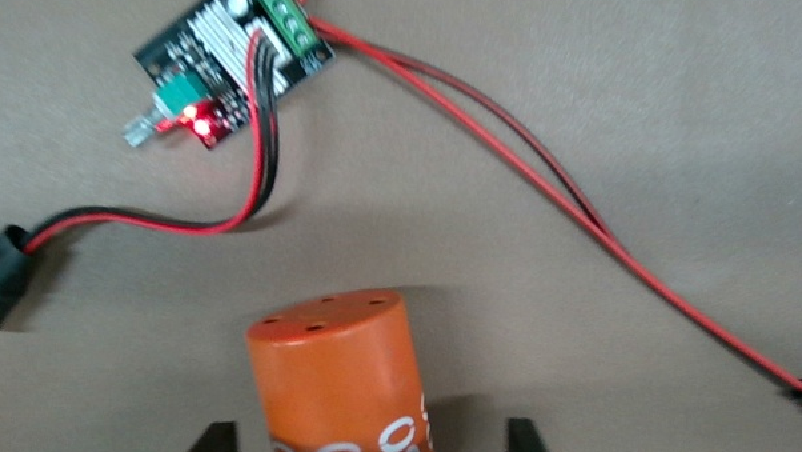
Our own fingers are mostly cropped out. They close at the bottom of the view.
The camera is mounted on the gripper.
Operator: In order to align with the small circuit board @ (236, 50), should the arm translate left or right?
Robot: Left
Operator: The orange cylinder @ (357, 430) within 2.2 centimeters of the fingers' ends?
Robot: No
